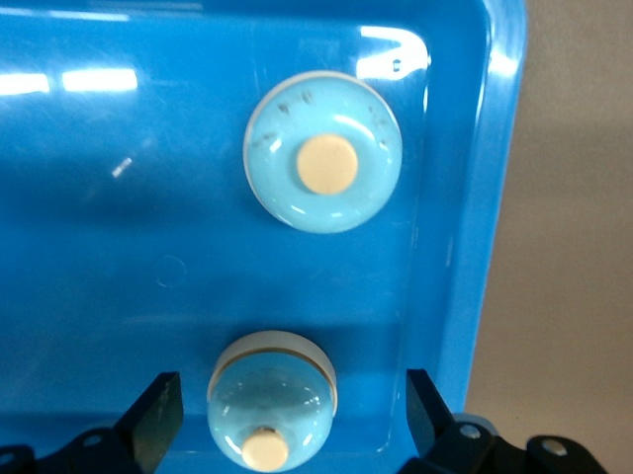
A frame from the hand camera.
how far sideways is the blue tray at (143, 257) from the tool tip
Roughly is fine.
Probably 71mm to the left.
With 50mm more along my pointing direction, would I still be short of the blue tray at (143, 257)? Answer yes or no.
no
As the gripper's camera sees it, which way, up or down, to aim at the blue tray at (143, 257)?
In the picture, up.
